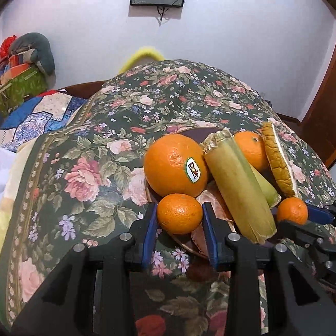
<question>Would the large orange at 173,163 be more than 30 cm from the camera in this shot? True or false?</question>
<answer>False</answer>
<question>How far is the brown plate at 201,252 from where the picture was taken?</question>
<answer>Approximately 12.0 cm</answer>
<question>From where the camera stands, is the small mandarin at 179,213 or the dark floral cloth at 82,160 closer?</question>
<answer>The small mandarin</answer>
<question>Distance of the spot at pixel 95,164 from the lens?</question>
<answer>Approximately 17.8 cm</answer>
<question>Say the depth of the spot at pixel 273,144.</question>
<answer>Approximately 15.2 cm</answer>
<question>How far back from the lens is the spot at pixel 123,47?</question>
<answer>Approximately 100.2 cm</answer>
